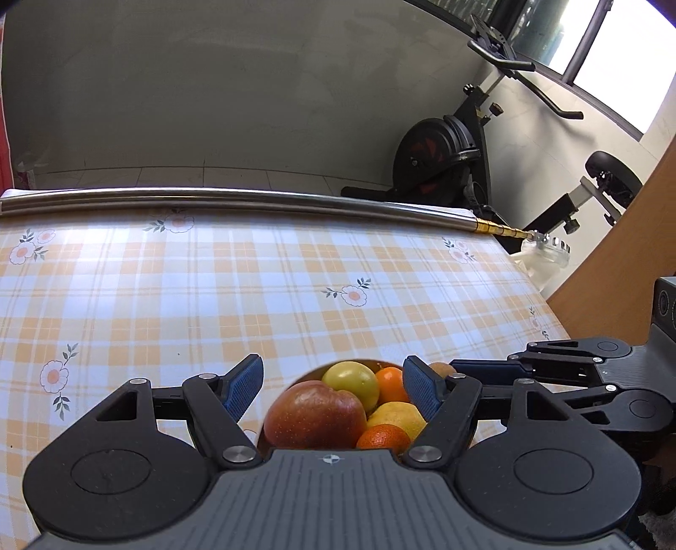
How far off is the long metal pole near 254,199 from whoever took this picture? Tell me briefly. Answer: The long metal pole near 254,199 sits about 39.6 centimeters away.
Give me the range from the camera to the red apple near 315,416. Tell me briefly. Answer: 18.3 centimeters, roughly.
What's the camera depth reading for the exercise bike near 448,156? Tell me briefly. Answer: Looks like 113.1 centimeters.
Is the tablecloth near 211,296 at a shallower depth than the yellow-green apple near 351,380? Return a boolean. Answer: False
Tell me which of the spot at 471,412 and the yellow fruit near 399,416 is more distant from the lens. Tell me briefly. Answer: It would be the yellow fruit near 399,416.
For this image, determine the depth of the spot at 145,160. Tell me briefly. Answer: That's 116.6 centimeters.
